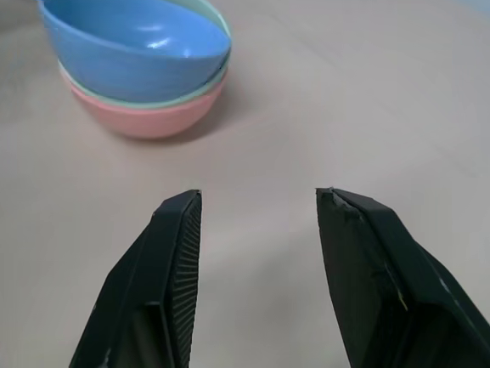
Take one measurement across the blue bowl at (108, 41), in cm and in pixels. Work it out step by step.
Real span ≈ 11.5 cm
Opposite edges: (45, 26), (218, 68)
Span in pixels = sqrt((218 - 45)^2 + (68 - 26)^2) = 178 px
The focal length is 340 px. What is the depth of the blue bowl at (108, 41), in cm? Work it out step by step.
Distance from the camera = focal length * real span / span in pixels = 340 * 11.5 / 178 = 22.0 cm
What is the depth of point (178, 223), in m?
0.072
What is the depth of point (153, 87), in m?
0.222
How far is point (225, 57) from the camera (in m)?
0.254
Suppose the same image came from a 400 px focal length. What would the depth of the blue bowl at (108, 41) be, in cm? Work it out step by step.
Distance from the camera = focal length * real span / span in pixels = 400 * 11.5 / 178 = 25.8 cm
